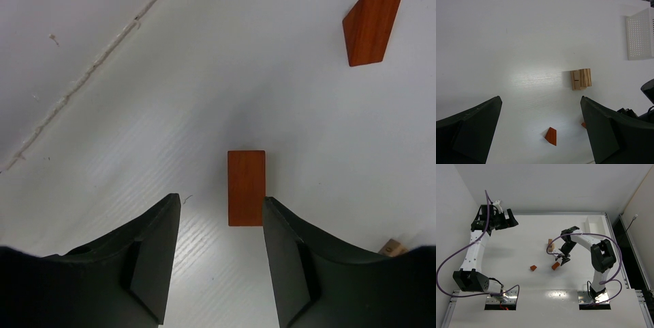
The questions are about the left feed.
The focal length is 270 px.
Q: What's the horizontal offset of the smaller block @ [370, 31] from the tool tip in this view (cm)?
A: Maybe 12.3 centimetres to the right.
Q: Going 6 centimetres along the direction the fingers point: short of the rectangular block @ [246, 187] still?
A: no
Q: What side-to-side motion aligns the claw with the rectangular block @ [246, 187] (cm)?
A: From here, 2.2 centimetres to the right.
